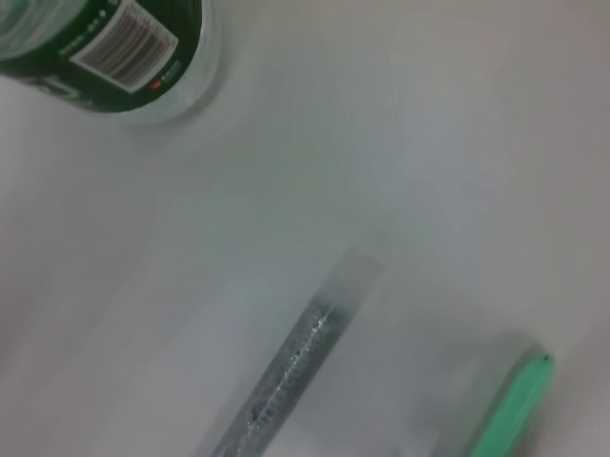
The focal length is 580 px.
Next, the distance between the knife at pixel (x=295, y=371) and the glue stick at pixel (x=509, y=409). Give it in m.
0.067 m
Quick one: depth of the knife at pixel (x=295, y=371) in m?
0.188 m
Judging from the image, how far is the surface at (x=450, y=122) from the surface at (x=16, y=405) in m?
0.185 m
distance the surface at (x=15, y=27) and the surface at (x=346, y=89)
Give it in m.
0.105 m
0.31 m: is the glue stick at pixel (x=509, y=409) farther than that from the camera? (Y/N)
N
